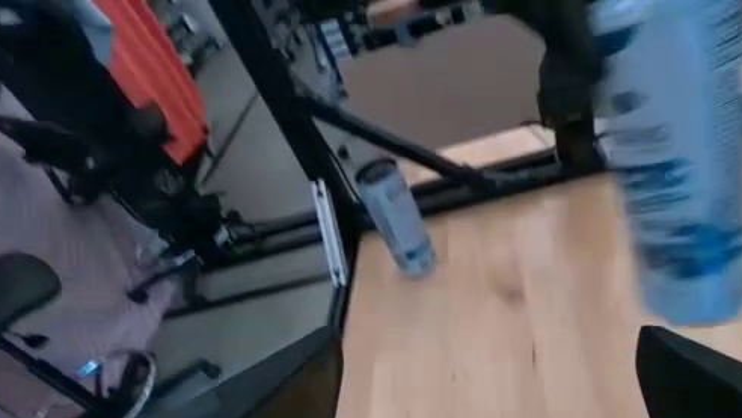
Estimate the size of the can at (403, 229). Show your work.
Actual size ≈ 16.3 cm
Edges: (369, 161), (426, 275)
Apparent size = √((426 − 369)² + (275 − 161)²) = 127 px
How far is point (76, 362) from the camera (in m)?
1.982
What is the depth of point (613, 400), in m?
0.459
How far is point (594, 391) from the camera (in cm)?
47.0
